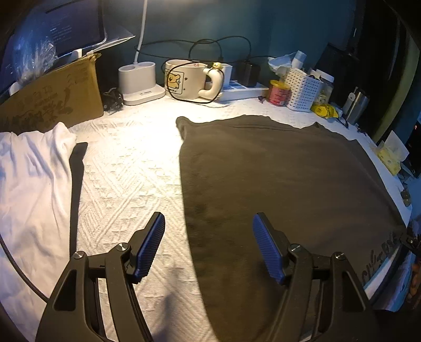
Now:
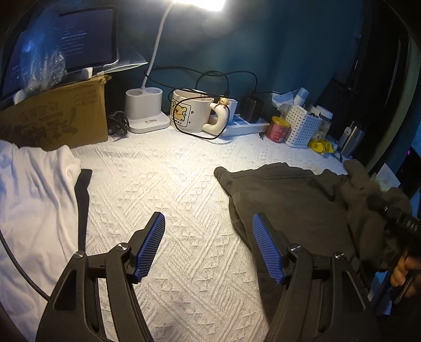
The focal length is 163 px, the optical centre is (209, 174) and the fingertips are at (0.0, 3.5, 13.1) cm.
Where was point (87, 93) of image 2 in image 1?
[79, 71]
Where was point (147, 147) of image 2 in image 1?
[141, 115]
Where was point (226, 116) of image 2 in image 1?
[221, 79]
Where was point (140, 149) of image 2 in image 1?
[134, 117]
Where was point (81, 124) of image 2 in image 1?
[76, 103]
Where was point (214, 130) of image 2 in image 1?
[210, 94]
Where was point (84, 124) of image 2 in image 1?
[78, 102]
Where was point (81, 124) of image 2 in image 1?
[75, 102]
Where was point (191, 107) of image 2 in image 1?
[184, 73]
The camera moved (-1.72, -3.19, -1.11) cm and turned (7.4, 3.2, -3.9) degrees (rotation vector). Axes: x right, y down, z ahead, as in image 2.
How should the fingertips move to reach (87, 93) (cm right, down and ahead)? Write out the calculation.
Match in image 1: (79, 71)
Lens distortion: too large to triangulate
Estimated depth: about 17.9 cm
Right of the camera: about -19.2 cm
Down from the camera: about -12.9 cm
From the fingertips = (right, down, depth) - fingertips = (-19.2, -12.9, 17.9) - (0.0, 3.5, 13.1) = (-19.2, -16.4, 4.8) cm
Between the fingers? no
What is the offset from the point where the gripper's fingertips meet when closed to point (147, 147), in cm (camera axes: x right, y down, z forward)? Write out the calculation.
Match in image 1: (141, 115)
Lens distortion: too large to triangulate
Estimated depth: about 28.1 cm
Right of the camera: about -11.4 cm
Down from the camera: about -5.1 cm
From the fingertips = (right, down, depth) - fingertips = (-11.4, -5.1, 28.1) - (0.0, 3.5, 13.1) = (-11.4, -8.6, 15.0) cm
Between the fingers? no
